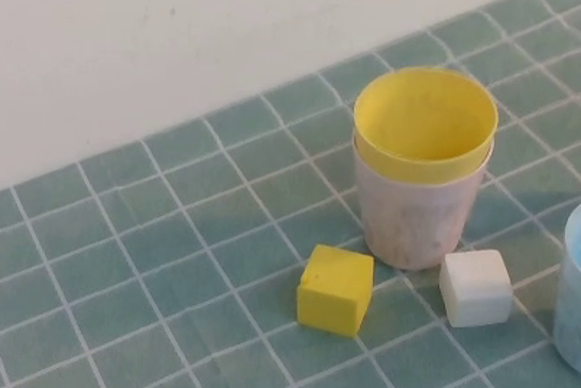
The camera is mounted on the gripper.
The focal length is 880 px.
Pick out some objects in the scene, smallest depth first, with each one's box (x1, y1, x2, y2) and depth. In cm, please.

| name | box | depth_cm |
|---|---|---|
| yellow cube | [298, 245, 374, 336] | 49.7 |
| white cube | [439, 250, 513, 327] | 49.8 |
| pale pink cup | [354, 145, 494, 271] | 50.9 |
| yellow cup | [354, 68, 499, 185] | 52.2 |

